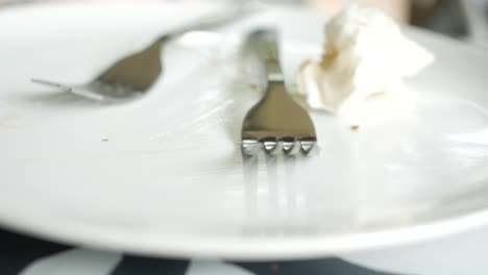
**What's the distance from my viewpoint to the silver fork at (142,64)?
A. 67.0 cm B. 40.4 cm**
B

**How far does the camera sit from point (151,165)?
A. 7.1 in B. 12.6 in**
B

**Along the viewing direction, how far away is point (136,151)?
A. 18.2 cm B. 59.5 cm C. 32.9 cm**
C

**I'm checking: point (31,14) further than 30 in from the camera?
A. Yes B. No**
B

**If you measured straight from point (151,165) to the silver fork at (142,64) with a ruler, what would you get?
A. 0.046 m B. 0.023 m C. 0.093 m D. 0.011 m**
C

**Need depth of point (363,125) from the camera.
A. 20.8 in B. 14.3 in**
B

